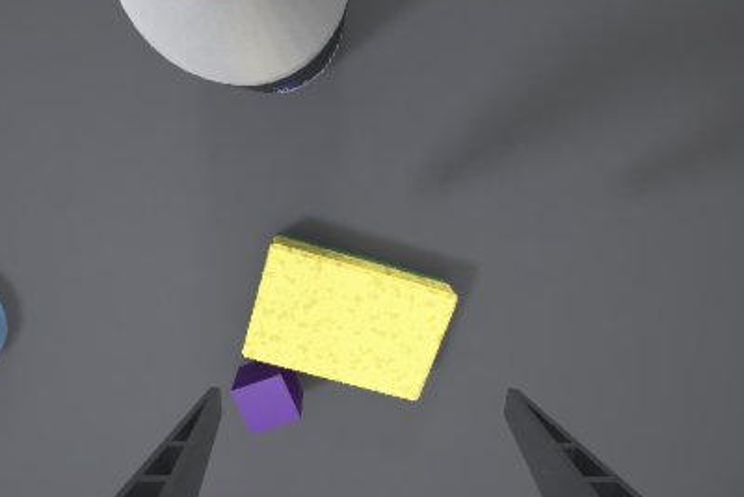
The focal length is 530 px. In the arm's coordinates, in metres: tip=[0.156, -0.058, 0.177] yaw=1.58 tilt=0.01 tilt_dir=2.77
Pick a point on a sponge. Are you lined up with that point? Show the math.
Sponge: pixel (348, 317)
Where the gripper would land: (350, 291)
Gap right in the image ≈ 0.000 m
Gap up in the image ≈ -0.012 m
Image right, in the arm's axes = (cos(yaw), sin(yaw)) = (cos(1.58), sin(1.58)) = (-0.009, 1.000)
Image up, in the arm's axes = (-sin(yaw), cos(yaw)) = (-1.000, -0.009)
Move = gap right × image right + gap up × image up = 0.000 × (-0.009, 1.000) + (-0.012) × (-1.000, -0.009) = (0.012, 0.000) m
Goal = tip + move = (0.156, -0.058) + (0.012, 0.000) = (0.168, -0.058) m
Length of the move = √(0.012² + 0.000²) = 0.012 m
Lined up (within 0.02 m)? 0.012 < 0.02, so yes
